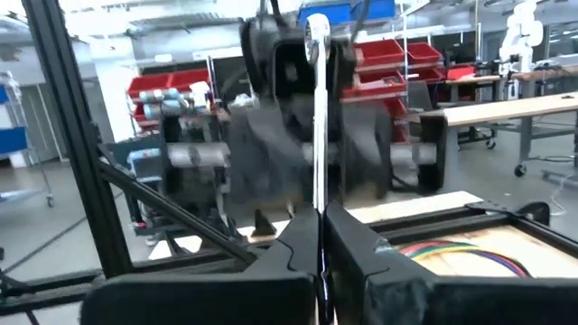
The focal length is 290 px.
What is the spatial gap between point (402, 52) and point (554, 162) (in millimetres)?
1877

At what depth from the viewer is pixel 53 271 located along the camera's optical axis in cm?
214.5

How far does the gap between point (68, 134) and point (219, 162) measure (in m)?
0.38

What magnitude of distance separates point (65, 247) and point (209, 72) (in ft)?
8.16

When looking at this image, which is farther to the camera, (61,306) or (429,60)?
(429,60)

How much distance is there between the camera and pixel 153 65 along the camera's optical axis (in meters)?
4.16

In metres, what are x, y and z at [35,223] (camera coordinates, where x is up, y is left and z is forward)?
(-0.662, 2.814, 3.192)

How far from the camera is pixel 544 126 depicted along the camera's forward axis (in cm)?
298.4

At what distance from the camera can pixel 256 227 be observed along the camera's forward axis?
0.64m

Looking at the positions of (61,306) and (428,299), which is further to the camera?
(61,306)

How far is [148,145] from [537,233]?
2.16 m

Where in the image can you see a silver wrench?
[317, 117]

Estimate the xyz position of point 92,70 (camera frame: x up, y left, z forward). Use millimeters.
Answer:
(1290, 2745, 4013)

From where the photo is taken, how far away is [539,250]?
46.8 centimetres

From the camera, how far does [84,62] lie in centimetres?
403.4

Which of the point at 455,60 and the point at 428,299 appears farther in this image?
the point at 455,60

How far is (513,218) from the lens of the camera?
0.55m

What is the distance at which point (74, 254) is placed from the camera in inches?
92.86
